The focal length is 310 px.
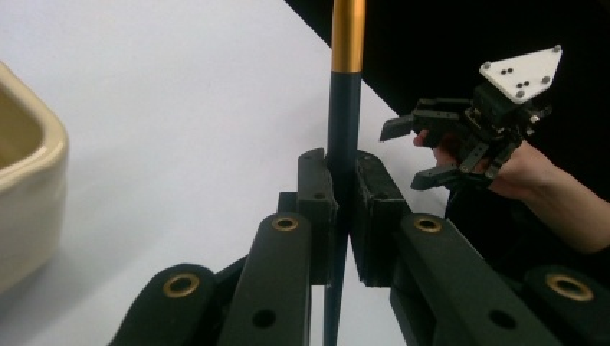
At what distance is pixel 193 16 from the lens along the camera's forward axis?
383 mm

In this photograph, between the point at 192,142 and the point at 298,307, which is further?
the point at 192,142

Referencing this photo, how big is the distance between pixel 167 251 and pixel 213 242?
3.5 cm

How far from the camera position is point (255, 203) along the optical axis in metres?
0.29

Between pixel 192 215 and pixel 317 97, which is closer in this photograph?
pixel 192 215

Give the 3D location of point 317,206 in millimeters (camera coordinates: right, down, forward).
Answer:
(3, 8, 76)

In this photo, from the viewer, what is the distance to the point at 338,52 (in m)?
0.08

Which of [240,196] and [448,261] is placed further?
[240,196]

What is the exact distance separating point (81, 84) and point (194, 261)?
0.565 feet

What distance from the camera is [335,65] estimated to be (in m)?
0.09

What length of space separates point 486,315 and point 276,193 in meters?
0.27

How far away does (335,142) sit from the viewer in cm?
9.1

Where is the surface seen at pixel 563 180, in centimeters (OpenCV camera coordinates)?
(30.9, 0.9, 37.1)

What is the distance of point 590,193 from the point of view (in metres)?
0.38

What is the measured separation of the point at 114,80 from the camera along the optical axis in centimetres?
27.2

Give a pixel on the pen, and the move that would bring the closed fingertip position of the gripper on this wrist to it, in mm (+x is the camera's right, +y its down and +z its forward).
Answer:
(344, 108), offset (1, -20, -24)

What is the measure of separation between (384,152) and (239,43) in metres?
0.25

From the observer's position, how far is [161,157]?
259 mm
